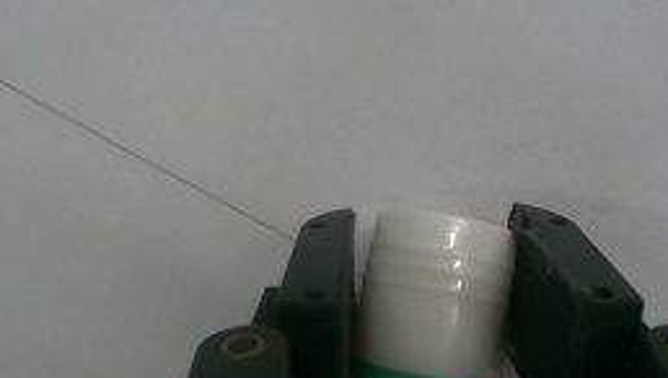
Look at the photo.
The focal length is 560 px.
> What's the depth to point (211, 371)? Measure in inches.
2.5
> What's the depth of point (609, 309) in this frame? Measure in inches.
2.5
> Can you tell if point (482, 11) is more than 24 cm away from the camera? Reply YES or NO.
NO
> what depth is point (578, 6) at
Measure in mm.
119
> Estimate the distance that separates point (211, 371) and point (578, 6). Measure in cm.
10.5
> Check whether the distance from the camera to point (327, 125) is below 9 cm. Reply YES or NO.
NO
